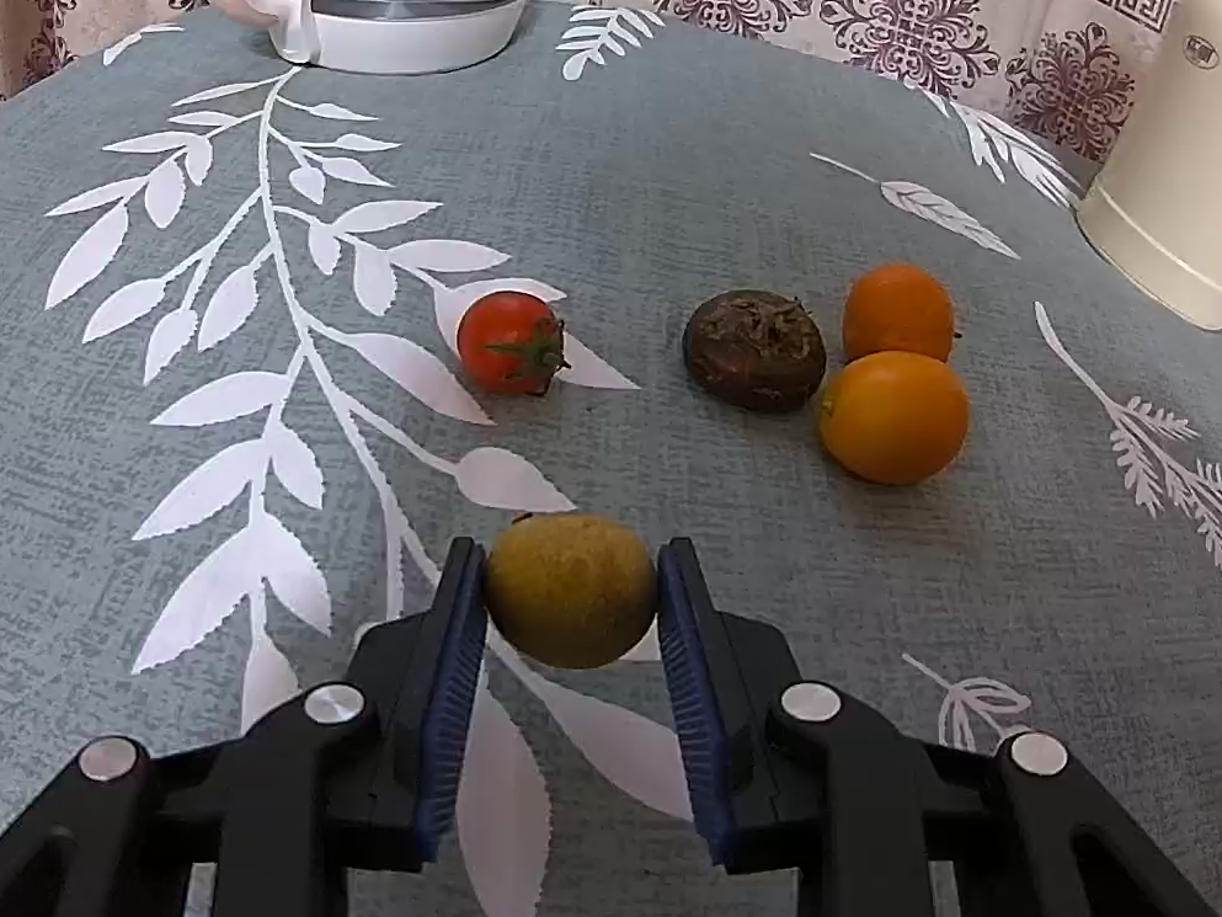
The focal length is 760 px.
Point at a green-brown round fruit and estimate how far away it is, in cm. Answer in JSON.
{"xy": [570, 586], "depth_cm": 10.9}
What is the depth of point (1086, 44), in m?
0.49
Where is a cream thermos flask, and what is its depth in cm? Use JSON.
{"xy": [1185, 208], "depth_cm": 30.9}
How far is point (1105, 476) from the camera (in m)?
0.21
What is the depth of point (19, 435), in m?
0.15
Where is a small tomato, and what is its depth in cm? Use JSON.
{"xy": [508, 336], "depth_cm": 18.9}
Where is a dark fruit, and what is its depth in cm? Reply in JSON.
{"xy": [754, 347], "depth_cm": 20.4}
